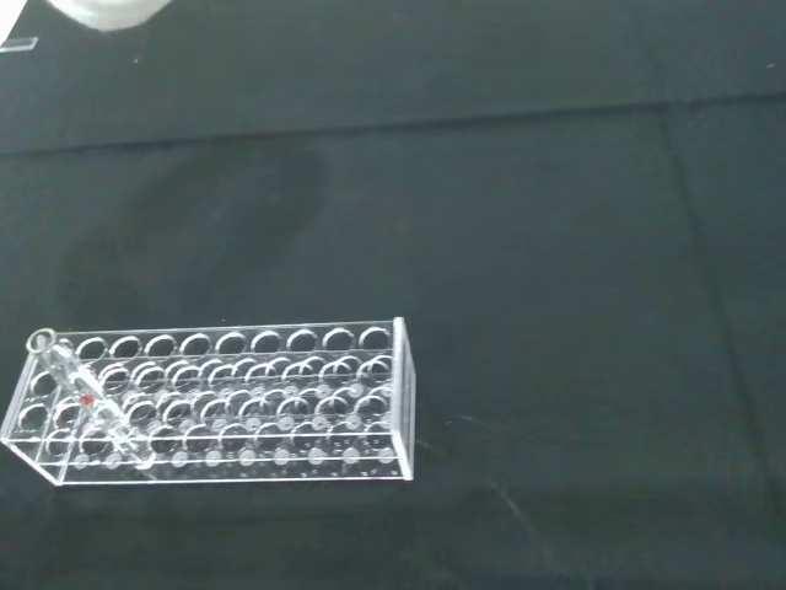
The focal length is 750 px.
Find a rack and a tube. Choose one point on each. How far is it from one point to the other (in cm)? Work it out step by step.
Rack: pixel (272, 412), depth ≈ 53.4 cm
Tube: pixel (85, 398), depth ≈ 45.9 cm
Difference across the image ≈ 10.2 cm
Depth difference = 53.4 - 45.9 = 7.5 cm
Straight-line distance = sqrt(difference across the image^2 + depth difference^2) = sqrt(10.2^2 + 7.5^2) = 12.7 cm
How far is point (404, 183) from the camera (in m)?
0.66
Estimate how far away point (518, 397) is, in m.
0.52
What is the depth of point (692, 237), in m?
0.59
